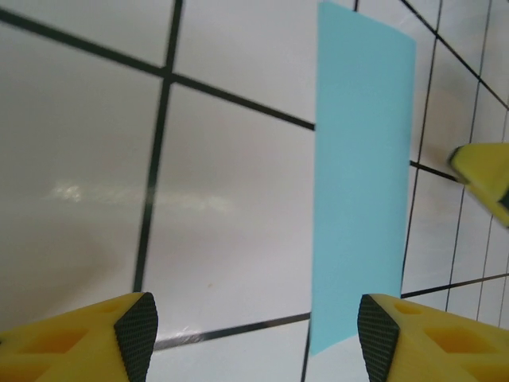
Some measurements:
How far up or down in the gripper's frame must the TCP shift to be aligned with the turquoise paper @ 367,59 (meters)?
up by 0.061
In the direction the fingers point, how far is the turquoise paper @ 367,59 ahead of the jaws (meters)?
0.131
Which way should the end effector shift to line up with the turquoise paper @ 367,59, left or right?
right
